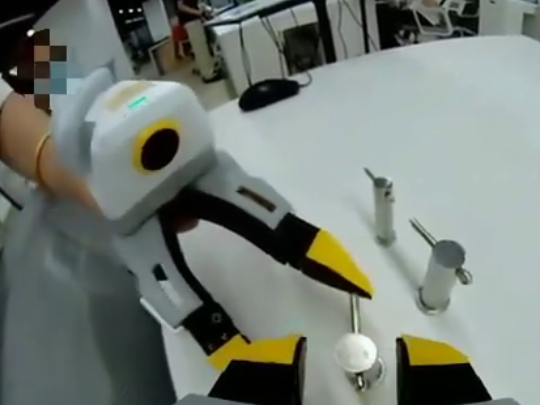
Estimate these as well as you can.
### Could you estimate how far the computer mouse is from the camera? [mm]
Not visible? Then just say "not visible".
The distance between the lens and the computer mouse is 449 mm.

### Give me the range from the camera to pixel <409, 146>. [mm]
Pixel <409, 146> sits 279 mm from the camera.

